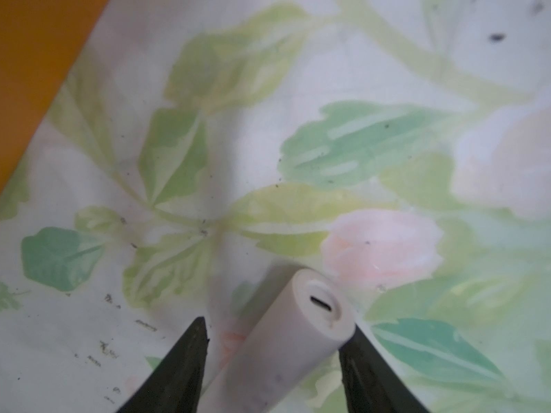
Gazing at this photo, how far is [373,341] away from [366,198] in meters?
0.06

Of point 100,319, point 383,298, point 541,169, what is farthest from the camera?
point 100,319

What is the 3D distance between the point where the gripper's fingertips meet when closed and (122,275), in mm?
72

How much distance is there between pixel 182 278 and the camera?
10.1 cm

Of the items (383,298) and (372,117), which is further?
(383,298)

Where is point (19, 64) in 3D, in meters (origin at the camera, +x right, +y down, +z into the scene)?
(-0.071, -0.037, 0.063)

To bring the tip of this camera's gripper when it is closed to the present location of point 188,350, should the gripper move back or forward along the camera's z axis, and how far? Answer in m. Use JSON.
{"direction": "back", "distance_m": 0.020}

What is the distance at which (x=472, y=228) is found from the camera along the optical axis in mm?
74

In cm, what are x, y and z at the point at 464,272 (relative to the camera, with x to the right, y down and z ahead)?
(6.5, 2.1, 8.0)

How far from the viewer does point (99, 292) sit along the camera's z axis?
0.11 m

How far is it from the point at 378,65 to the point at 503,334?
4.01 inches

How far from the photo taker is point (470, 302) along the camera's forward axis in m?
0.08

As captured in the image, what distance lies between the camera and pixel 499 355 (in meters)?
0.09

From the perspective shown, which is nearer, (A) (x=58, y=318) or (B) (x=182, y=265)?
(B) (x=182, y=265)

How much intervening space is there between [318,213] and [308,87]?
0.04m

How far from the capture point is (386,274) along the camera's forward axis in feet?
0.28

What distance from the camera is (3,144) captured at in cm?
7.9

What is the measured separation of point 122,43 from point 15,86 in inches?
1.29

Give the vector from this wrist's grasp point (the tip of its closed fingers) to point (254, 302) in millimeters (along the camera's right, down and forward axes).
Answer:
(-9, -10, 3)

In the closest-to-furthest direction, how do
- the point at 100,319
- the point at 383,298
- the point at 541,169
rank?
the point at 541,169 < the point at 383,298 < the point at 100,319

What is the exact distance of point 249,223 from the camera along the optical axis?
85 millimetres

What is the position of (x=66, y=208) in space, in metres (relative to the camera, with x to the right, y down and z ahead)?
(-0.086, 0.001, 0.096)

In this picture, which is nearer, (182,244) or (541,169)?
(541,169)

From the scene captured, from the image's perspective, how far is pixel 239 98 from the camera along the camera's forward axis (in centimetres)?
7.0

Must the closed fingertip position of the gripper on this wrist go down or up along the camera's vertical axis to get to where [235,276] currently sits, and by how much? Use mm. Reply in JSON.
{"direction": "up", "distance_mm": 21}

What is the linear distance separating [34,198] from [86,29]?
0.07 meters

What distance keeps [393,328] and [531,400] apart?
65 millimetres
